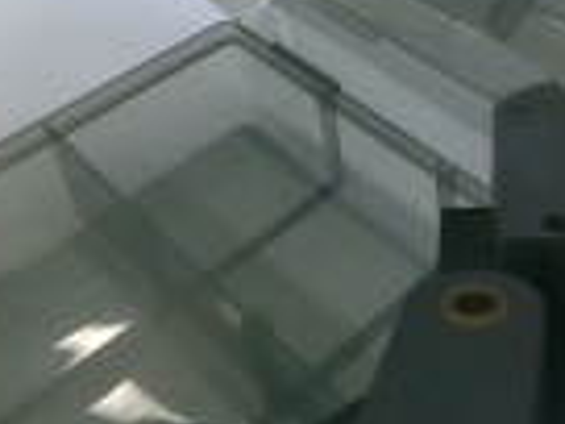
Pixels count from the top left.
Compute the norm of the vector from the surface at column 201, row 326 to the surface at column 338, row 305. 3.7 cm.
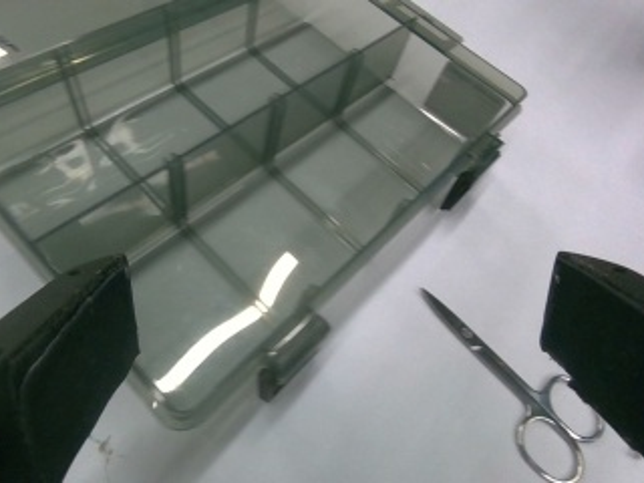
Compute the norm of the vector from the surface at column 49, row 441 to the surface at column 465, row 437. 14.3 cm.
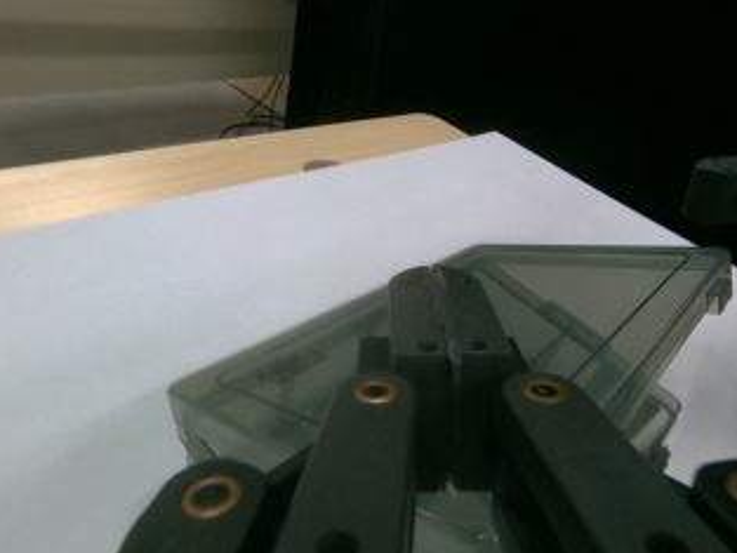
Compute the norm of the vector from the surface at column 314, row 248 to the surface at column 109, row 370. 15.0 cm.
